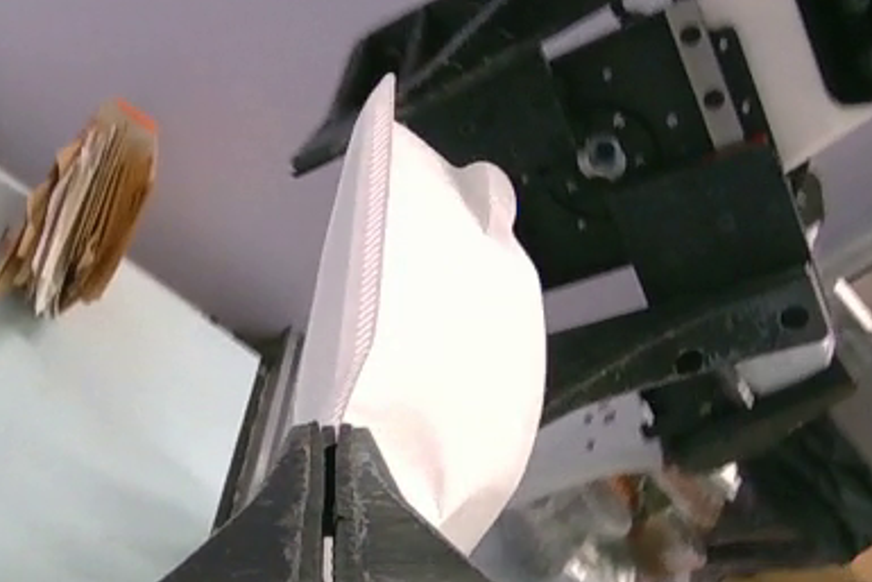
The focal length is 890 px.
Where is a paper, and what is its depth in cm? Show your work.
Location: (66, 250)
Endpoints: (32, 306), (138, 111)
Apparent span = √((138 - 32)² + (306 - 111)²) = 222 px
Actual span ≈ 18.3 cm
Depth = focal length × actual span / apparent span = 890 × 18.3 / 222 = 73.4 cm
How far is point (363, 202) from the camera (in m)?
0.182
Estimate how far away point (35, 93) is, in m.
0.822
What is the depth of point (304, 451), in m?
0.128
